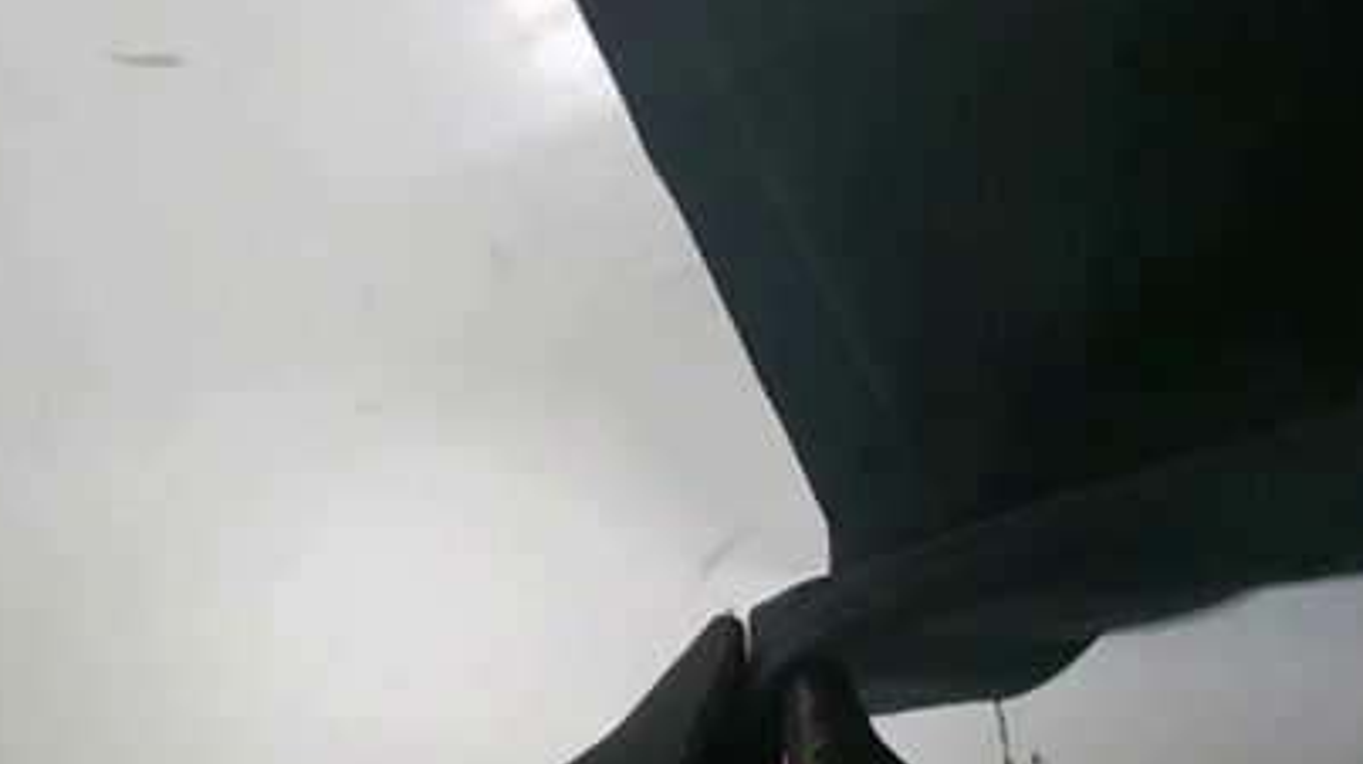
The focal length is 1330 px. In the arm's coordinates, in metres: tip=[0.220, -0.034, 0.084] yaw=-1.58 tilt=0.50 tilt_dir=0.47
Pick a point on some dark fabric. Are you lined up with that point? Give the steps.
Dark fabric: pixel (1276, 120)
Spot straight below the gripper: (893, 397)
Gap right in the image ≈ 0.053 m
Gap up in the image ≈ 0.047 m
Image right, in the arm's axes = (cos(yaw), sin(yaw)) = (cos(-1.58), sin(-1.58)) = (-0.009, -1.000)
Image up, in the arm's axes = (-sin(yaw), cos(yaw)) = (1.000, -0.009)
Move = gap right · image right + gap up · image up = 0.053 · (-0.009, -1.000) + 0.047 · (1.000, -0.009) = (0.047, -0.053) m
New position = tip + move = (0.220, -0.034) + (0.047, -0.053) = (0.267, -0.087) m
Distance to move = √(0.047² + (-0.053)²) = 0.071 m
Lined up (within 0.02 m)? 0.071 ≥ 0.02, so no
